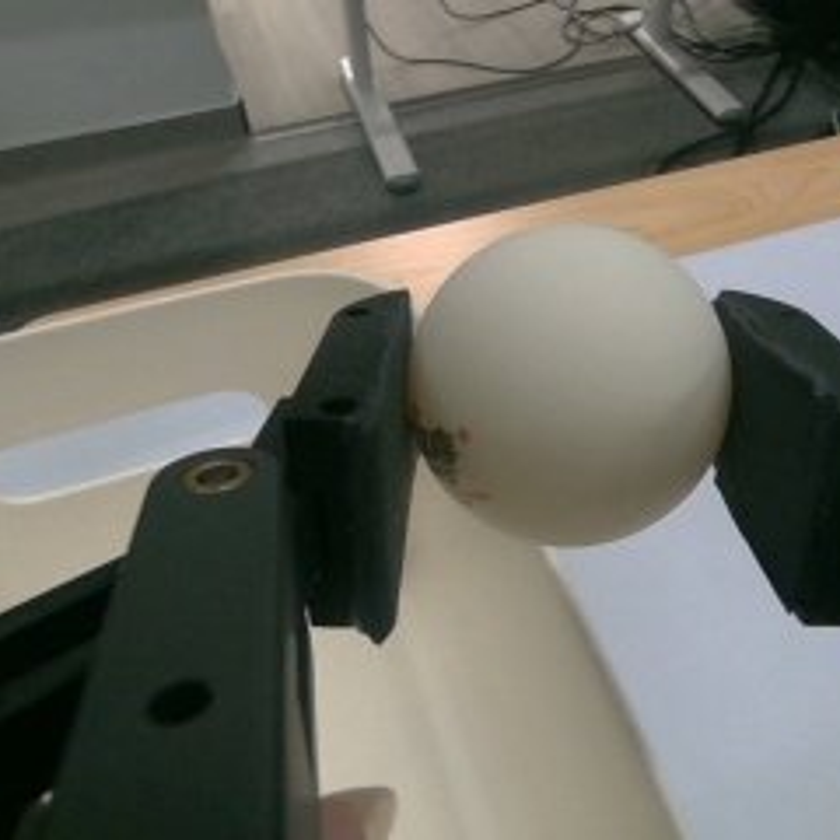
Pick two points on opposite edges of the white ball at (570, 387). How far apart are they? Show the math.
Real size ≈ 4.6 cm
Edge pixels: (570, 225), (570, 544)
Size in pixels = 544 - 225 = 319 px
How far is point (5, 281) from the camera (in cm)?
140.3
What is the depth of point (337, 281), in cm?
20.6
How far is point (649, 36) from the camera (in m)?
1.971
